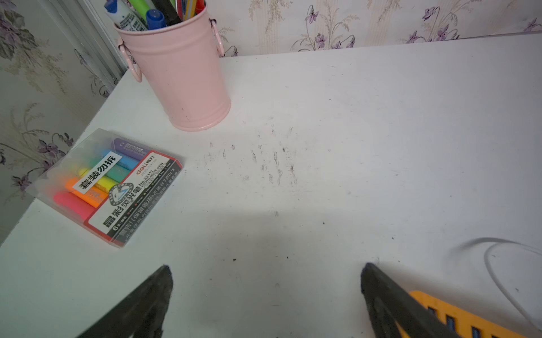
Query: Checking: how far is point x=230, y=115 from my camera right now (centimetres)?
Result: 28.5 centimetres
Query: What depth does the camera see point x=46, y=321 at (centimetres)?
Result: 15.8 centimetres
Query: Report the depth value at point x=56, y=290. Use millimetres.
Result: 171 millimetres
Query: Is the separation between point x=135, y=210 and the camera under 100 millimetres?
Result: no
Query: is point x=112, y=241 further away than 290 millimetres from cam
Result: no
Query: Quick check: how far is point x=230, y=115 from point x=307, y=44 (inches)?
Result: 9.5 inches
